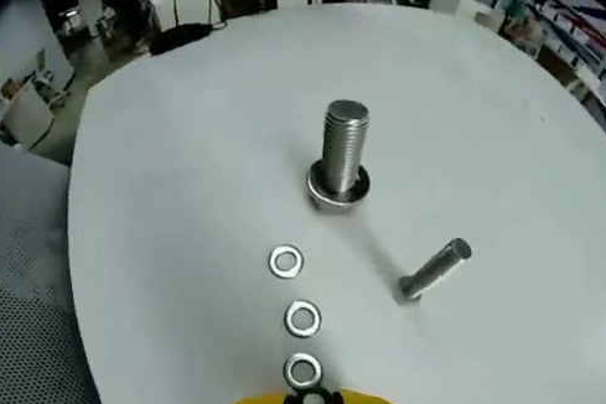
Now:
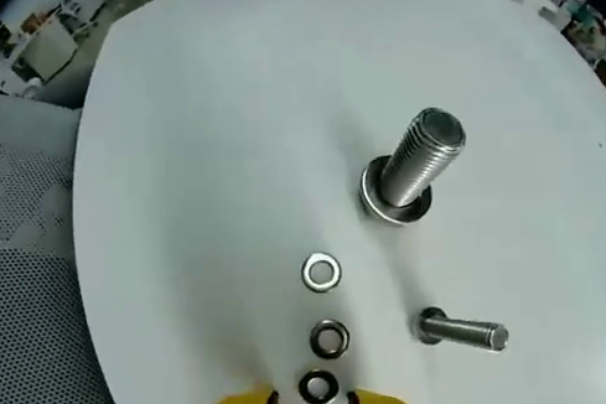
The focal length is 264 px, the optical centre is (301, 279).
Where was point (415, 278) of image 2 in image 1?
[376, 253]
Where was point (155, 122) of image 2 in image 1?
[133, 168]
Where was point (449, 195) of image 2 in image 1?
[393, 180]
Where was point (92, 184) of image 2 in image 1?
[82, 226]
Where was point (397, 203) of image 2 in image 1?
[340, 189]
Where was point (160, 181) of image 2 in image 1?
[142, 215]
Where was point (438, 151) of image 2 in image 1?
[349, 126]
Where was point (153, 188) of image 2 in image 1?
[136, 222]
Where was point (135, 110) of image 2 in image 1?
[115, 162]
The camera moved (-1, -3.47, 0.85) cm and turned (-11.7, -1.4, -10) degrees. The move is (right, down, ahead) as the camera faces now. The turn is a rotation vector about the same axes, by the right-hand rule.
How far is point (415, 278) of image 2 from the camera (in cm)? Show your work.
Same point in image 1: (376, 253)
Lens distortion: too large to triangulate
Depth ≈ 12.8 cm
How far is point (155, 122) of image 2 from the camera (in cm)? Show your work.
Same point in image 1: (133, 168)
Lens distortion: too large to triangulate
Depth ≈ 14.1 cm
